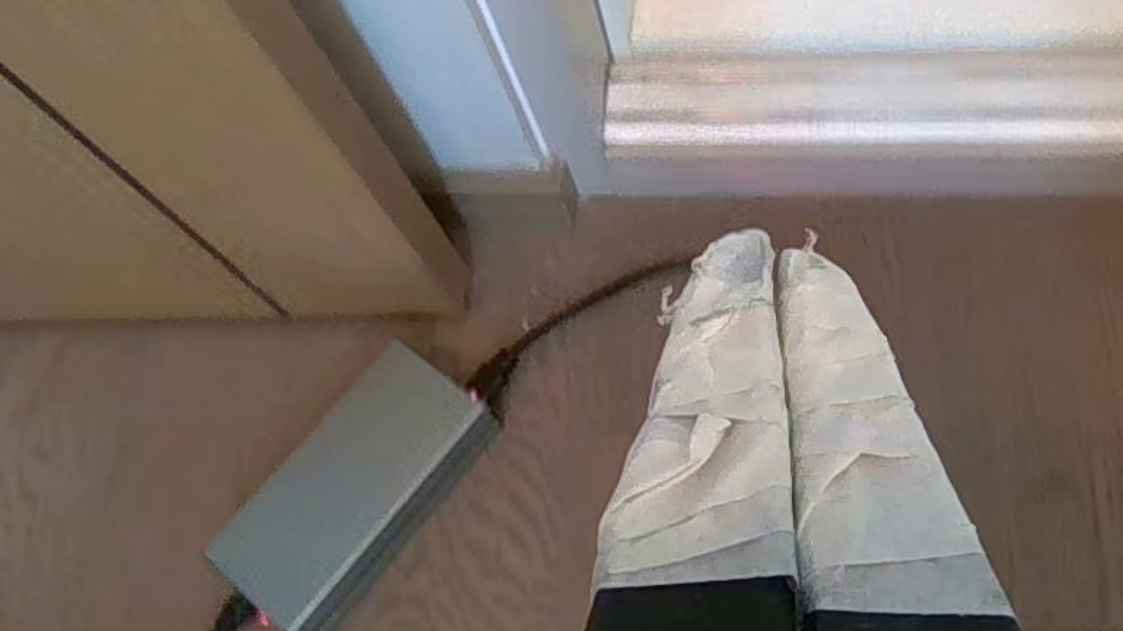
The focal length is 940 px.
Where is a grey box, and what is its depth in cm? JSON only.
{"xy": [301, 552], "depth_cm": 66.7}
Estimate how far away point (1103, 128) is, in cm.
74.5
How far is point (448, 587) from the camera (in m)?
0.700
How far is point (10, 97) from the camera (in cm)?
52.2
